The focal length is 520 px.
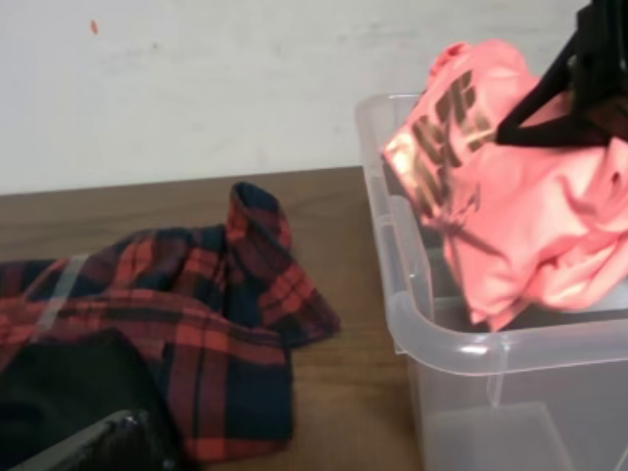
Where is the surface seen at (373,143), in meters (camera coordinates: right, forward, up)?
(0.034, 0.297, 0.052)

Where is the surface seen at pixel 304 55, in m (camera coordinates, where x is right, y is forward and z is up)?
(-0.008, 0.574, 0.193)

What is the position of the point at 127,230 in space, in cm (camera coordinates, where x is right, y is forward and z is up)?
(-17.9, 54.0, 0.4)

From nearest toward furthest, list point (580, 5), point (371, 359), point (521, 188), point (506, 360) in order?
point (506, 360), point (521, 188), point (371, 359), point (580, 5)

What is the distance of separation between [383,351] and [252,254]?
12.0 centimetres

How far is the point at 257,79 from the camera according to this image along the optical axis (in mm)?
587

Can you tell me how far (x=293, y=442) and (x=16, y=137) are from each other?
50.0 cm

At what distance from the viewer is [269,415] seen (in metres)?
0.29

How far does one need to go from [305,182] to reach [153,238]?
0.825 feet

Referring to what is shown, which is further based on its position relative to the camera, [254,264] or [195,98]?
[195,98]

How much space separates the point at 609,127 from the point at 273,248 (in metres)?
0.24

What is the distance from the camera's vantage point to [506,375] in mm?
164

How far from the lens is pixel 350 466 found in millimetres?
278

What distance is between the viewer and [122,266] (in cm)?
37.7

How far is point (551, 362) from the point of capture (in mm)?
157

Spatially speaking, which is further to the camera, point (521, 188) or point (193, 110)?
point (193, 110)

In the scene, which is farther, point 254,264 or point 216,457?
point 254,264

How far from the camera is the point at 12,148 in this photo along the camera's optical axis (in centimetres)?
62.6

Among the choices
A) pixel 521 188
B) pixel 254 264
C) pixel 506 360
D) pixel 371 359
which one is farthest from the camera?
pixel 254 264

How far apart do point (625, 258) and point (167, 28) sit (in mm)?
494

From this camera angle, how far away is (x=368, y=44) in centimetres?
56.6

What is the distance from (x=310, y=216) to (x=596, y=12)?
0.35 metres

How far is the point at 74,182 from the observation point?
644 mm
